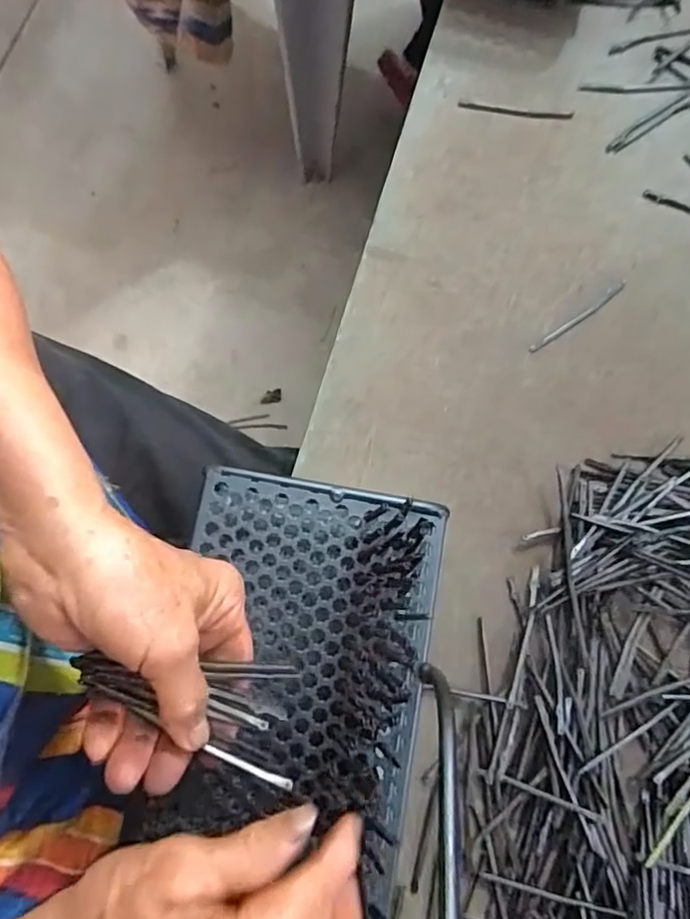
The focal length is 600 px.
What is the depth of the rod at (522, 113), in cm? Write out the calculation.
Opposite edges: (457, 106), (572, 117)
Actual size ≈ 9.9 cm
Apparent size = √((572 - 457)² + (117 - 106)²) = 116 px
Depth = focal length · actual size / apparent size = 600 · 9.9 / 116 = 51.2 cm
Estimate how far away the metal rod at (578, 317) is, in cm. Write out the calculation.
Opposite edges: (529, 354), (625, 285)
Actual size ≈ 9.3 cm
Apparent size = √((625 - 529)² + (354 - 285)²) = 118 px
Depth = focal length · actual size / apparent size = 600 · 9.3 / 118 = 47.3 cm
